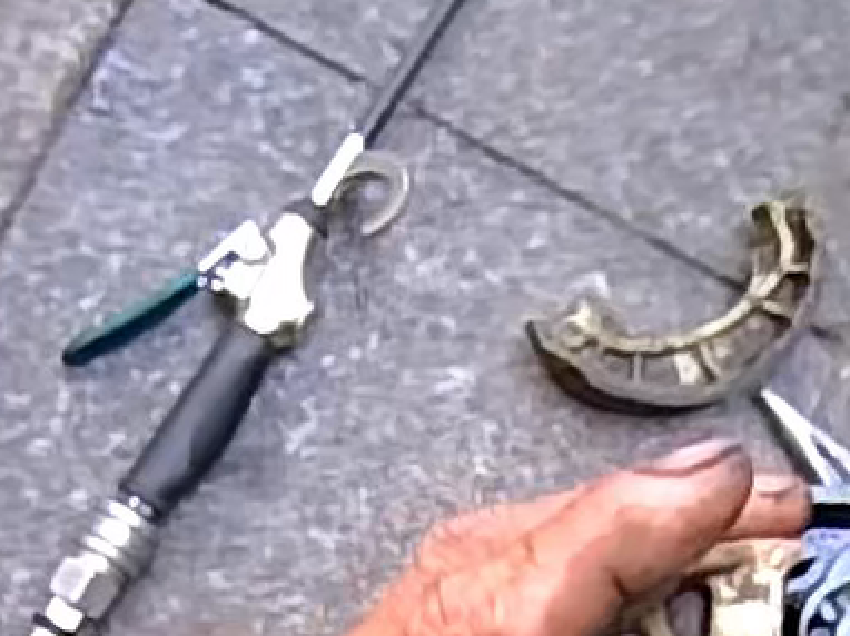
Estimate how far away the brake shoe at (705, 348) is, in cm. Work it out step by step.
Edge pixels: (556, 384), (824, 244)
True size across the line of sight ≈ 11.1 cm
Size in the image = √((824 - 556)² + (384 - 244)²) = 302 px
Focal length ≈ 1540 px
Distance = focal length · true size / size in the image = 1540 · 11.1 / 302 = 56.6 cm
